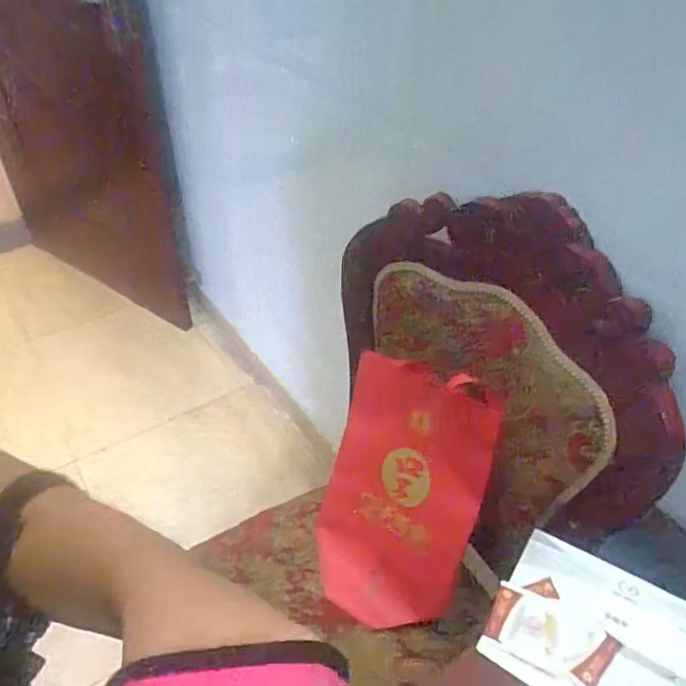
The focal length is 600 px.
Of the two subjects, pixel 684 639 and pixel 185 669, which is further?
pixel 684 639

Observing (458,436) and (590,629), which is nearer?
(590,629)

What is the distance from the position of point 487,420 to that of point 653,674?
360mm

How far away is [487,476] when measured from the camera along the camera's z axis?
34.09 inches

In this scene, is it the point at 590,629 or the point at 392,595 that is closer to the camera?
the point at 590,629

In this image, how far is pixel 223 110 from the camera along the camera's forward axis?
0.436 m

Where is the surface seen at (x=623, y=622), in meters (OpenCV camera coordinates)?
(0.284, 0.283, 0.604)

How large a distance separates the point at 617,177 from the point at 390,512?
0.574 meters

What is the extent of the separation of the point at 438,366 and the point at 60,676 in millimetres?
586

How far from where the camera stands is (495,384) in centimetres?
83.0

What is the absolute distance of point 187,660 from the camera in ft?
0.757

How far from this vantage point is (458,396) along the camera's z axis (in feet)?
2.824

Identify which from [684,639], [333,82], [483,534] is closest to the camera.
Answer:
[333,82]

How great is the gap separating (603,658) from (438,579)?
34.0cm

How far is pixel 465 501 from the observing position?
88.4cm

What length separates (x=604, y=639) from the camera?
595mm

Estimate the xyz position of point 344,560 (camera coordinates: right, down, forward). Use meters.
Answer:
(0.002, 0.344, 0.943)

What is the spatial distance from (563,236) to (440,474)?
0.389 m

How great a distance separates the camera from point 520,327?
2.582 ft

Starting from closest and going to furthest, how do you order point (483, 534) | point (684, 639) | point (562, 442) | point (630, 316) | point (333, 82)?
point (333, 82)
point (684, 639)
point (630, 316)
point (562, 442)
point (483, 534)

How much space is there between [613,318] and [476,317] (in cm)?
18.1

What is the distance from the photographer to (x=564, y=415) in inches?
29.98

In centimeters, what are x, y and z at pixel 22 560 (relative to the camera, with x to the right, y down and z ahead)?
(-17.3, 11.8, 32.2)
